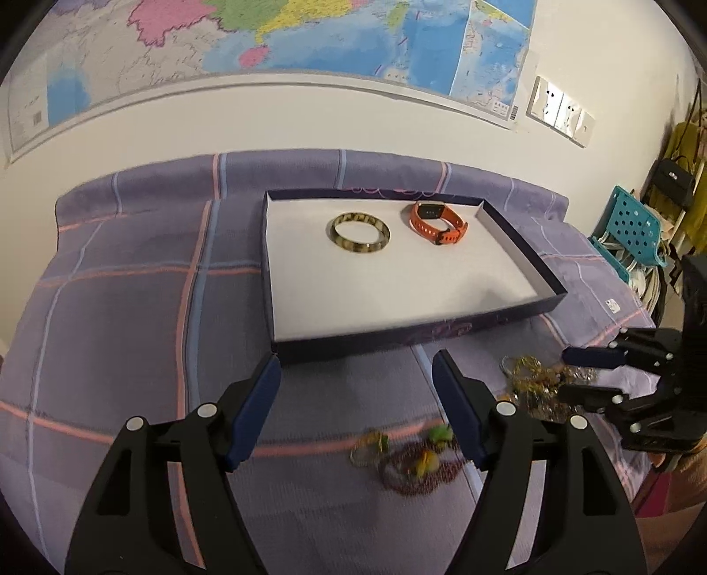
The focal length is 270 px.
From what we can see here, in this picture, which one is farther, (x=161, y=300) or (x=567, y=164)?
(x=567, y=164)

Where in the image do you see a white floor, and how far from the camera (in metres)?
[397,301], 0.226 metres

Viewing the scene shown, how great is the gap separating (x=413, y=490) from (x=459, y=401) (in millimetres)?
88

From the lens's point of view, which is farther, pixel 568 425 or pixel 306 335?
pixel 306 335

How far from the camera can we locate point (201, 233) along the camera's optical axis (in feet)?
0.79

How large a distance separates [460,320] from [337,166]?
26.6 cm

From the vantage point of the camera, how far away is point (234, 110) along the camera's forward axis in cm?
27.0

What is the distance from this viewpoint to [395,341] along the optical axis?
182 mm

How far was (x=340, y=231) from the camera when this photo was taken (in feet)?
0.91

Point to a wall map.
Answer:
(264, 40)

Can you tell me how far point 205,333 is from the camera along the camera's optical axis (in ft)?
0.56

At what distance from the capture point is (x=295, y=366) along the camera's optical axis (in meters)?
0.17

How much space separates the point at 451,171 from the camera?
1.292 ft

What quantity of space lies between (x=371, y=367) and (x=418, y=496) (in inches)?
3.66

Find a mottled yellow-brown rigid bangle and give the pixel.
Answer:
[359,232]

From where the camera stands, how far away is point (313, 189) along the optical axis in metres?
0.28

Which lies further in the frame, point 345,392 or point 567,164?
point 567,164

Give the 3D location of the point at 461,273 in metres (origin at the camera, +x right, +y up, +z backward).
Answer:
(0.110, 0.013, -0.267)

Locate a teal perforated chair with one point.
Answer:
[636, 225]

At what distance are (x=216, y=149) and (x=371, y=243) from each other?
25.1cm

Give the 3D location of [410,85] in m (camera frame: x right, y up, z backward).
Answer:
(0.077, 0.278, -0.296)
